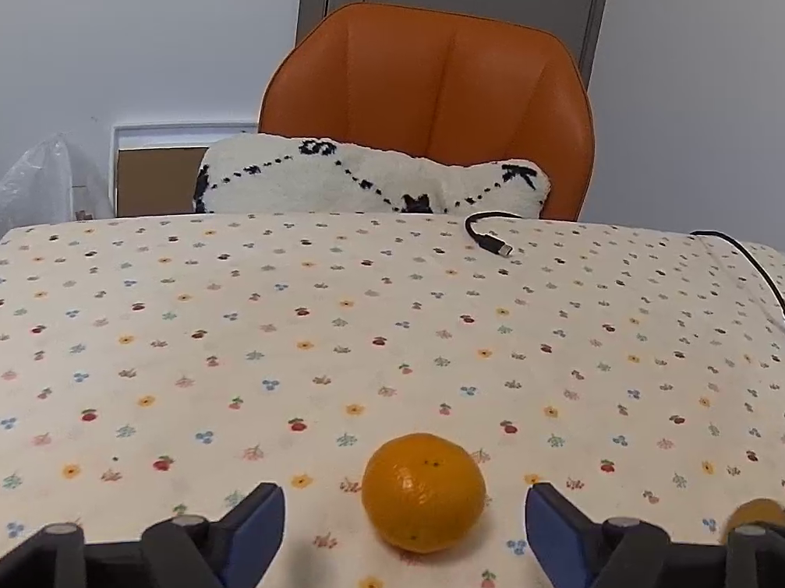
**Could you tell me the width of the orange at (422, 491) in inches?**
approximately 1.6 inches

**Which has the larger depth value, the table at (181, 335) or the orange at (422, 491)?**
the table

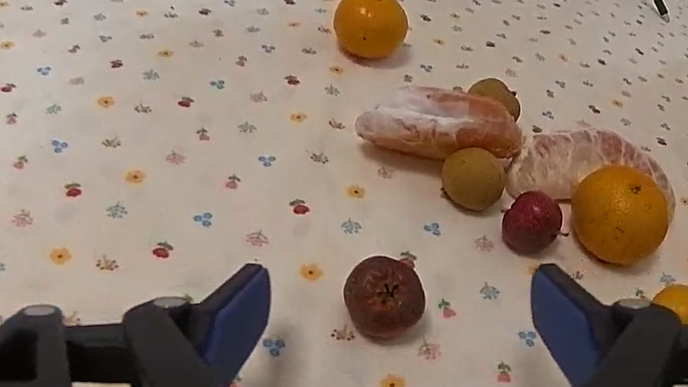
**Could you tell me the width of the dark red wrinkled fruit at (383, 296) in inches?**
approximately 1.0 inches

**Which has the larger depth value, the flowered tablecloth at (108, 96) or the dark red wrinkled fruit at (383, 296)?**
the flowered tablecloth

